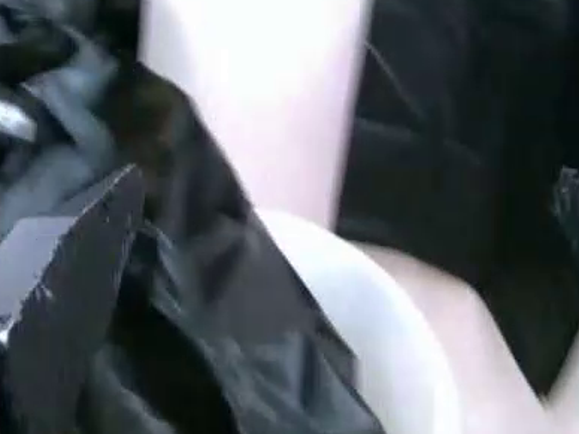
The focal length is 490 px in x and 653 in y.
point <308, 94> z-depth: 612mm.
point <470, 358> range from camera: 522mm.
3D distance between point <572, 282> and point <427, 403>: 157mm.
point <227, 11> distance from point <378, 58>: 291mm.
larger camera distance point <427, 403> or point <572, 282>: Point <572, 282>.
